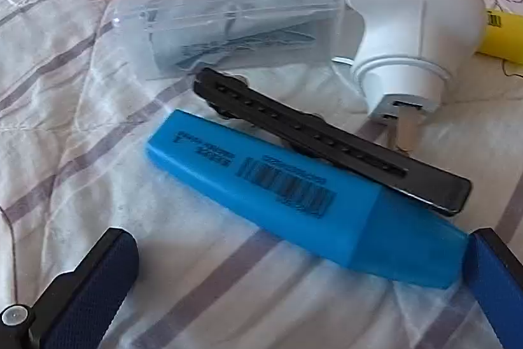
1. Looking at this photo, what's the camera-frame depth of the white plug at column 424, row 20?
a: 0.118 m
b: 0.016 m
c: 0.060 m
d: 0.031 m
a
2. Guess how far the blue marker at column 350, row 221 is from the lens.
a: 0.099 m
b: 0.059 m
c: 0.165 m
a
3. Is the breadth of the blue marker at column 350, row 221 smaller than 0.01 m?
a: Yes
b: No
b
